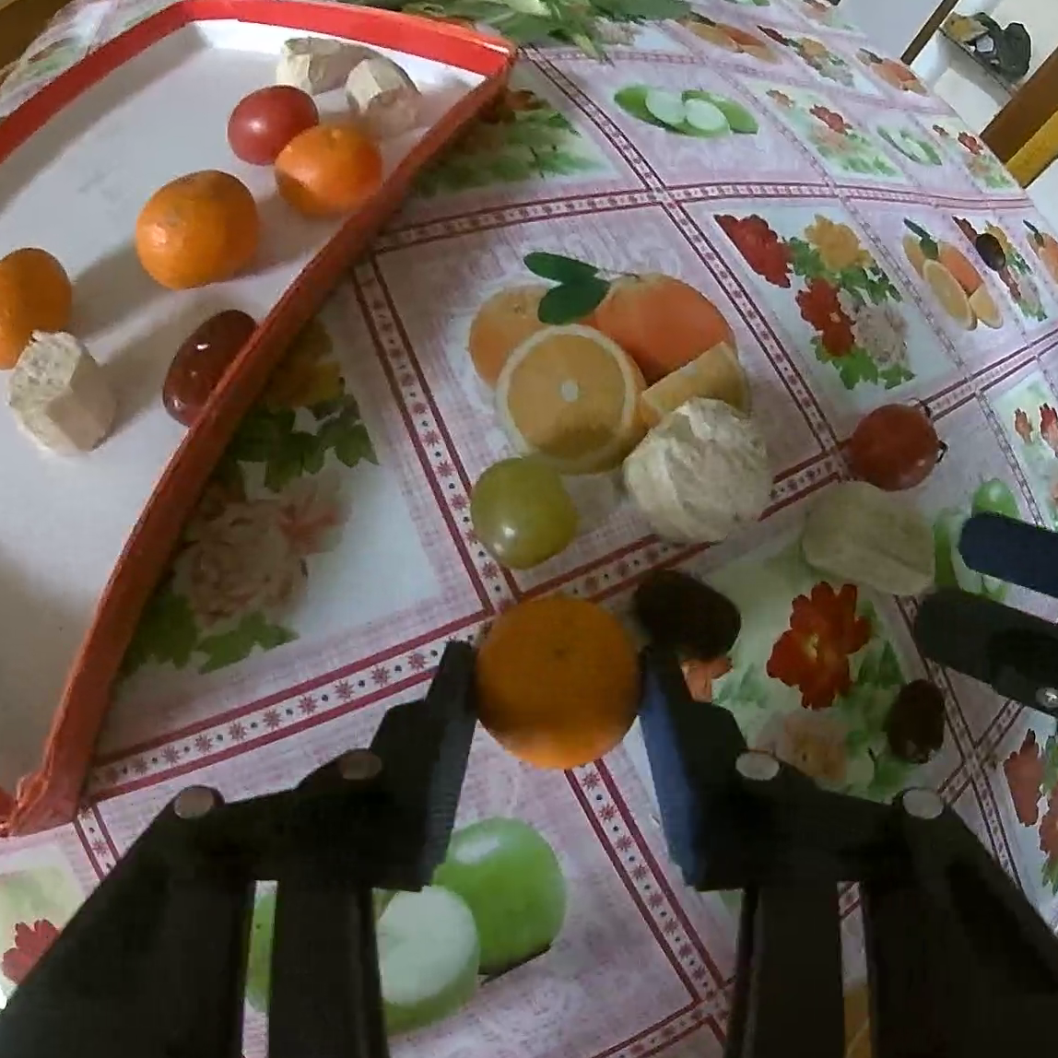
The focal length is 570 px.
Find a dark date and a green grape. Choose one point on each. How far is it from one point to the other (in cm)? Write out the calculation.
Dark date: at (205, 351), depth ~ 10.9 cm
Green grape: at (523, 511), depth ~ 12.3 cm
Gap in the image plane ~ 8.3 cm
Depth gap = 12.3 - 10.9 = 1.4 cm
Distance = sqrt(gap in the image plane**2 + depth gap**2) = sqrt(8.3**2 + 1.4**2) = 8.4 cm
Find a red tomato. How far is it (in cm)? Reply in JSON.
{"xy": [272, 122], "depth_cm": 13.2}
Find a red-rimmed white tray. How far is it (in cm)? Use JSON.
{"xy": [132, 558], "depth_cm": 8.5}
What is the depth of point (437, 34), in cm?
17.0
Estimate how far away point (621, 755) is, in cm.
12.8
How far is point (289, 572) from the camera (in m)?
0.12
